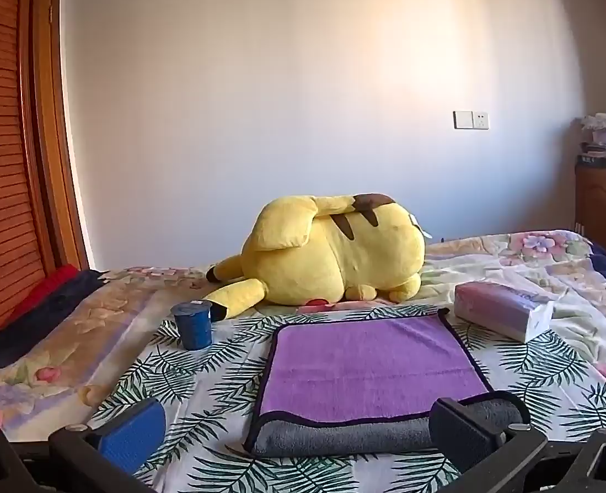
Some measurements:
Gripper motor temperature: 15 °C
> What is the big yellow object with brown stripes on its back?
It is a large plush toy.
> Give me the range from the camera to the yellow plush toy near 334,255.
Close to 83.7 centimeters.
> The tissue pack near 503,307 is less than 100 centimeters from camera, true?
yes
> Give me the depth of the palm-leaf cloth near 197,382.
Its depth is about 52.8 centimeters.
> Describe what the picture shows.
A bed with floral and leaf-patterned covers holds a yellow plush toy, a partly folded purple towel, a blue cup and a tissue pack, with gripper fingers at the bottom edge.
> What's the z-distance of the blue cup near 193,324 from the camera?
The blue cup near 193,324 sits about 62.2 centimeters away.
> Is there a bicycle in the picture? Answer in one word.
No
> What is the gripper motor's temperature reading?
15 °C
